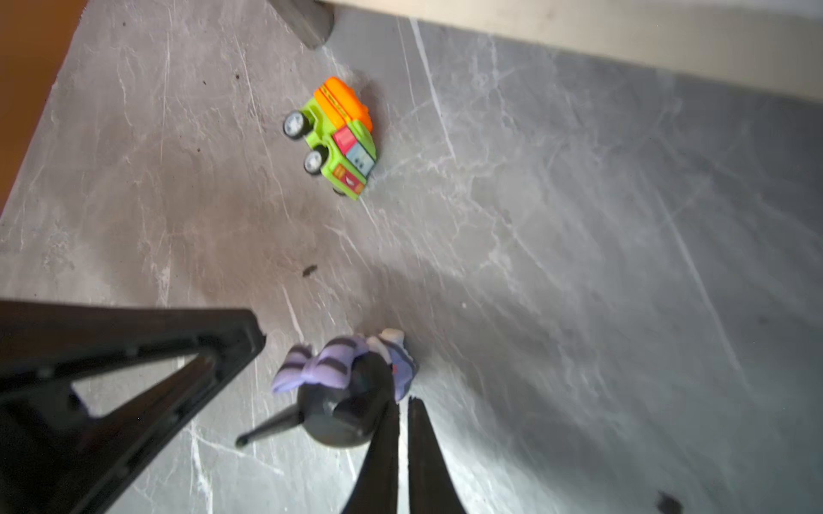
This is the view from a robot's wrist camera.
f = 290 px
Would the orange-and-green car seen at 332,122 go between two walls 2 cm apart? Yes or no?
no
